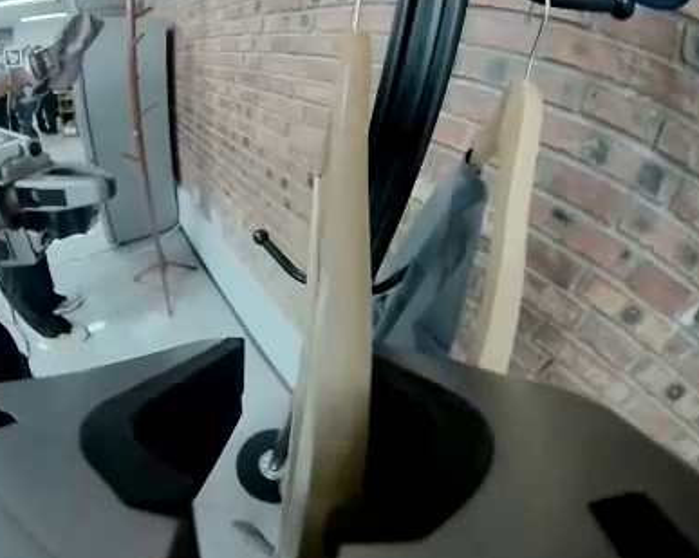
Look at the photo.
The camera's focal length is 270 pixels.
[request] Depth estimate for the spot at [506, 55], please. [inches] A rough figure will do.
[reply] 12 inches
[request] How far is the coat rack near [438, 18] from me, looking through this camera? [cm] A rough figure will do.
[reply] 12 centimetres
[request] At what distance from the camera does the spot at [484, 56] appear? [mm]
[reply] 321 millimetres
